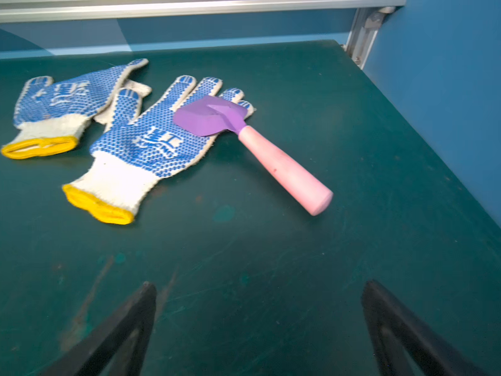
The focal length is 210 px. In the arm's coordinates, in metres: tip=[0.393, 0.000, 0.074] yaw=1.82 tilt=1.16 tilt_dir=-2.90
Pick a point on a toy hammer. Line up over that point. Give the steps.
Toy hammer: pixel (276, 163)
Going straight down, the gripper lands at: (250, 317)
Error right in the image ≈ 0.022 m
Error up in the image ≈ 0.104 m
Image right, in the arm's axes = (cos(yaw), sin(yaw)) = (cos(1.82), sin(1.82)) = (-0.247, 0.969)
Image up, in the arm's axes = (-sin(yaw), cos(yaw)) = (-0.969, -0.247)
Move = error right * image right + error up * image up = 0.022 * (-0.247, 0.969) + 0.104 * (-0.969, -0.247) = (-0.106, -0.004) m
New position = tip + move = (0.393, 0.000) + (-0.106, -0.004) = (0.287, -0.004) m
Distance to move = sqrt((-0.106)^2 + (-0.004)^2) = 0.106 m
Lined up before moving (within 0.02 m)? 0.106 >= 0.02, so no
